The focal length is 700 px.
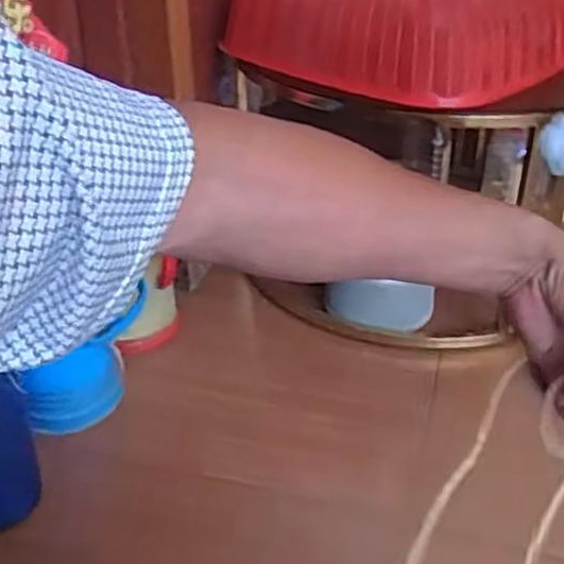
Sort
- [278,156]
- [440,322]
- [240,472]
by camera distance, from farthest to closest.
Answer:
[440,322] → [240,472] → [278,156]

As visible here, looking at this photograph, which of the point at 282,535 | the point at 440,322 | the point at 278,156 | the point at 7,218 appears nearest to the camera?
the point at 7,218

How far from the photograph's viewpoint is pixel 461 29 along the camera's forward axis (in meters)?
1.03

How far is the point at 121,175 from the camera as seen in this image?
0.989 feet

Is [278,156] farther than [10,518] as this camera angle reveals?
No

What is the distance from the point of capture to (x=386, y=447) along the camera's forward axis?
1095mm

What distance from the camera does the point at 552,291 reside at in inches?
18.26

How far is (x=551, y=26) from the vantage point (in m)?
1.26

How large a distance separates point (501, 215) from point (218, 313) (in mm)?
971

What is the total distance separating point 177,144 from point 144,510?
2.586 feet

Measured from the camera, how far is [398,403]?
3.838 feet

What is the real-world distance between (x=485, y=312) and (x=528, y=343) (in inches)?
32.79

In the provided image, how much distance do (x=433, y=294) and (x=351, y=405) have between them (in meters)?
0.27

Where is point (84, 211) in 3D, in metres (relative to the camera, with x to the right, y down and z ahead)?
(-0.076, -0.029, 0.282)

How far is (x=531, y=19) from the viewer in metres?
1.26

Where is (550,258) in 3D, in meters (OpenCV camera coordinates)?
(0.181, -0.016, 0.457)

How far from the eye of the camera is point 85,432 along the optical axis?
114.2 cm

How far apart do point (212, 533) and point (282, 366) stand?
0.34 m

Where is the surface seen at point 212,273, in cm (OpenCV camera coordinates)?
(-13.2, -2.5, 143.6)

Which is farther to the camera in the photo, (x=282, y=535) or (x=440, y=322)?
(x=440, y=322)

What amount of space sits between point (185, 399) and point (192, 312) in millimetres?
228

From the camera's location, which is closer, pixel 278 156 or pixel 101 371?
pixel 278 156

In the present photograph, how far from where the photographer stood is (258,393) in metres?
1.20
